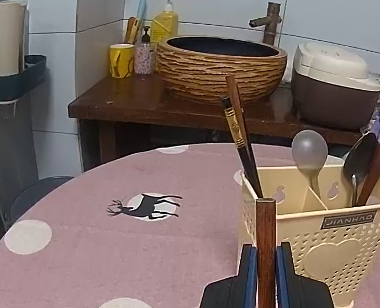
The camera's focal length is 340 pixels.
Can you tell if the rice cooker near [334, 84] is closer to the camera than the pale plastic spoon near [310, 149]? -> No
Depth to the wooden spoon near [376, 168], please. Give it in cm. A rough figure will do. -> Around 29 cm
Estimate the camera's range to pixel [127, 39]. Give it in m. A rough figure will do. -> Around 1.16 m
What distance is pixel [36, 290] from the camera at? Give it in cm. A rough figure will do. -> Around 33 cm
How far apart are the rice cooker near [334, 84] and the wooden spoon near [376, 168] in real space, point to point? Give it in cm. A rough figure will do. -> Around 50 cm
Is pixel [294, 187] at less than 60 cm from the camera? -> Yes
